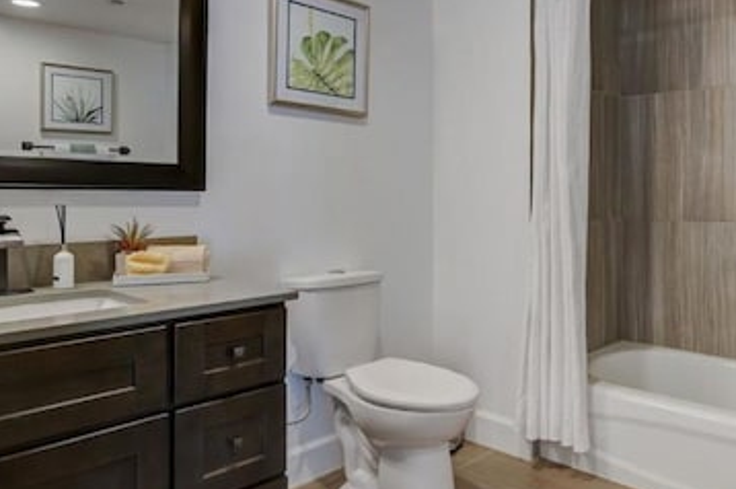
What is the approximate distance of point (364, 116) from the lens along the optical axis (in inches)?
103

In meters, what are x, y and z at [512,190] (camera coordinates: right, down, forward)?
(0.64, -0.24, 2.61)

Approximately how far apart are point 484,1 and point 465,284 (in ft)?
4.22

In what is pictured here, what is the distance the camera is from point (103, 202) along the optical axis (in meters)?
1.98

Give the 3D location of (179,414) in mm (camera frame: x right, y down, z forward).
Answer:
(-433, 395, 1558)

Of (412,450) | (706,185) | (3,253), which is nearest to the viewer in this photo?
(3,253)

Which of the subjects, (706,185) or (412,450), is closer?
(412,450)

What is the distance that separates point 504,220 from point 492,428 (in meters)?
0.92

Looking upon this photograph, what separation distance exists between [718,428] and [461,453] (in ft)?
3.50

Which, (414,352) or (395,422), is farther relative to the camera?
(414,352)

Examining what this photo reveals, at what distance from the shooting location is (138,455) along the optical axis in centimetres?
150

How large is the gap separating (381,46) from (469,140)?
1.88ft

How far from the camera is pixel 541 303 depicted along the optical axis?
246 cm

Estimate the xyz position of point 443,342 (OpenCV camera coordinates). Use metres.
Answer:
(0.37, 0.46, 2.93)

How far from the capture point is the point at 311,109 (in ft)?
7.97

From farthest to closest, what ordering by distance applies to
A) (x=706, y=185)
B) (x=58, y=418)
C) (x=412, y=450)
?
(x=706, y=185)
(x=412, y=450)
(x=58, y=418)

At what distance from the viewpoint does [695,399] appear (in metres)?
2.70

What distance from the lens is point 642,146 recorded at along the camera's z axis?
2.88 metres

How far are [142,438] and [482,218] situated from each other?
1.69m

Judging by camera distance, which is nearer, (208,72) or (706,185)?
(208,72)

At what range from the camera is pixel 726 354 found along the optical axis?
265 cm

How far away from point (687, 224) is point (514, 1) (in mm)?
1314

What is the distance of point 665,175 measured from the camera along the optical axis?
9.21 ft
